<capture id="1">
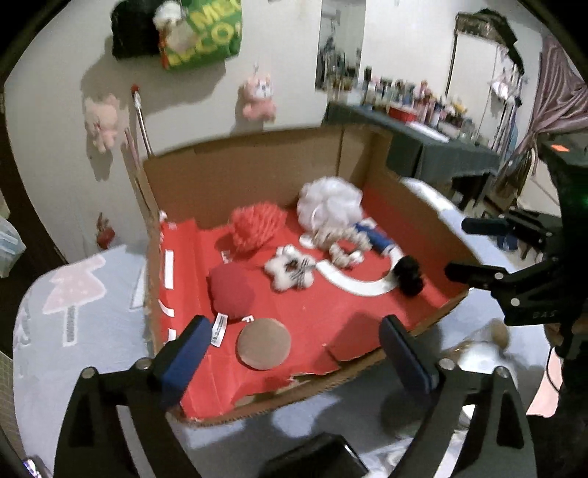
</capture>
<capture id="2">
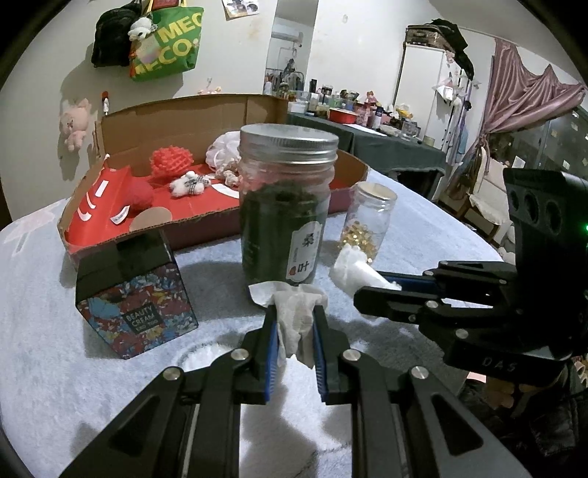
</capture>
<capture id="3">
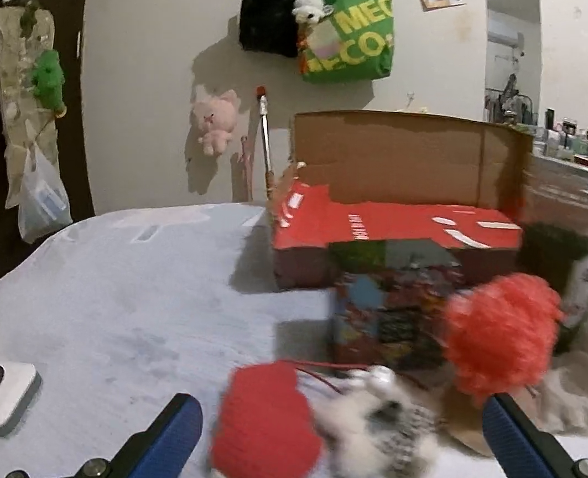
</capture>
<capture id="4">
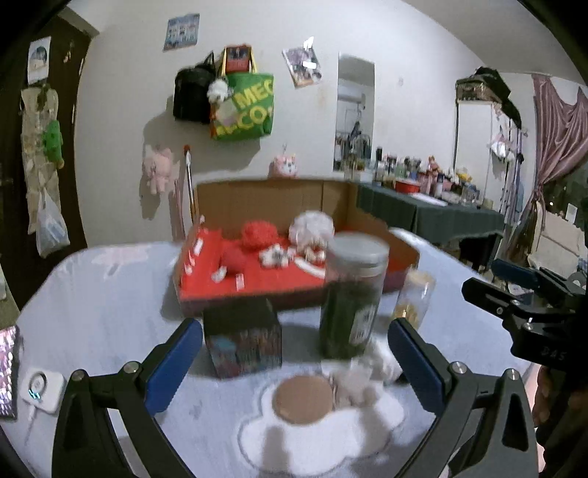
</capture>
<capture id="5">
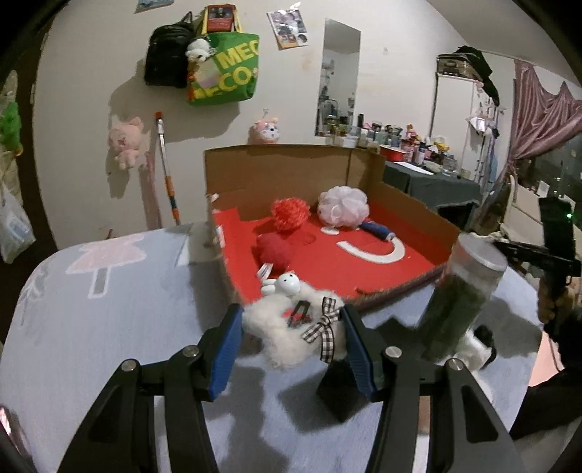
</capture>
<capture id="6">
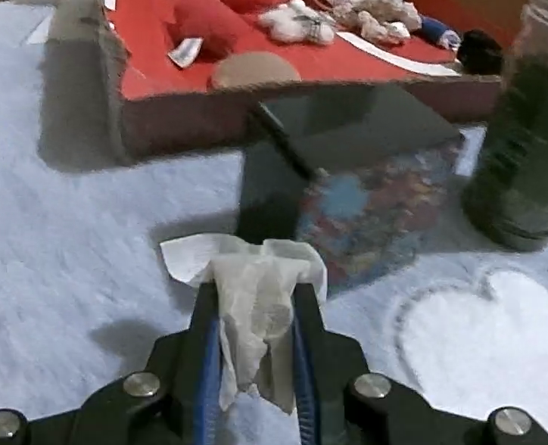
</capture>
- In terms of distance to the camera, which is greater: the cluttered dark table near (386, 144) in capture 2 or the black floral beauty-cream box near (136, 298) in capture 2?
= cluttered dark table
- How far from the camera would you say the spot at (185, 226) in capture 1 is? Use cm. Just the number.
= 29.1
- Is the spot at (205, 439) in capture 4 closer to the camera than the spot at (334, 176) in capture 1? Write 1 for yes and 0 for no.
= 1
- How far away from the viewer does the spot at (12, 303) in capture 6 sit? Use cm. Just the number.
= 14.9
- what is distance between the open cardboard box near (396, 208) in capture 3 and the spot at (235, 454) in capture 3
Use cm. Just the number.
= 41.5
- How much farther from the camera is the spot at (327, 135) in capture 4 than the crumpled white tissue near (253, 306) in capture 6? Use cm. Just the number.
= 116.3
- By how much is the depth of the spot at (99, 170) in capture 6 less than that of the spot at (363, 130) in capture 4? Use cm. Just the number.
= 111.2
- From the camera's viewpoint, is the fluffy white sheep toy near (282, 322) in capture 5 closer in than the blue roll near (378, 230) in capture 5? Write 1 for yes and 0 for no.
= 1
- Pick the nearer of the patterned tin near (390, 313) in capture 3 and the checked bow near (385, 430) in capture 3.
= checked bow
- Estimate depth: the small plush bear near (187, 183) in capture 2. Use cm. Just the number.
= 27.9
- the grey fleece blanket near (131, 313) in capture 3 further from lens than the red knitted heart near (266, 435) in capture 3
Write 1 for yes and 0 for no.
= 1
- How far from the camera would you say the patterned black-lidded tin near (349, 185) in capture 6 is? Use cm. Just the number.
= 13.4
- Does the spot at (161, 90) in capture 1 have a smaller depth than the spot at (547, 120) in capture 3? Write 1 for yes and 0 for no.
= 1
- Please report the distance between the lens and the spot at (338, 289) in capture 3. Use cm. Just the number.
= 15.6
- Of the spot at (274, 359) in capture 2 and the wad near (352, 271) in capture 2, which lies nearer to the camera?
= spot at (274, 359) in capture 2
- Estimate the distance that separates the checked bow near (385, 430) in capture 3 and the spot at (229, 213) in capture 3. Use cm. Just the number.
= 39.6
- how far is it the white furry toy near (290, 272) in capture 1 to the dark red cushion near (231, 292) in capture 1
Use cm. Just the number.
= 7.2
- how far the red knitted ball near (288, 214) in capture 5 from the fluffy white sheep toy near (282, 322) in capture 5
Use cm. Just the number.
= 24.5
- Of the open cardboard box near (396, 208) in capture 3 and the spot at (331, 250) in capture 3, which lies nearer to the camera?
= spot at (331, 250) in capture 3
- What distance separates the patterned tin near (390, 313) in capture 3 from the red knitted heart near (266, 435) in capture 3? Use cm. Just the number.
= 8.7
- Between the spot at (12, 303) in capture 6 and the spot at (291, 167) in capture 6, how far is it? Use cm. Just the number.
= 11.2
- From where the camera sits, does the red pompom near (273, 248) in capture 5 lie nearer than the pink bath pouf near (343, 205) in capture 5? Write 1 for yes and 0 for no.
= 1
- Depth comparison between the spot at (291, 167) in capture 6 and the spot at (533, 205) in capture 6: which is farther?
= spot at (533, 205) in capture 6
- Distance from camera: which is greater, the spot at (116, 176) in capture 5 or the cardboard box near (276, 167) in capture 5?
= spot at (116, 176) in capture 5
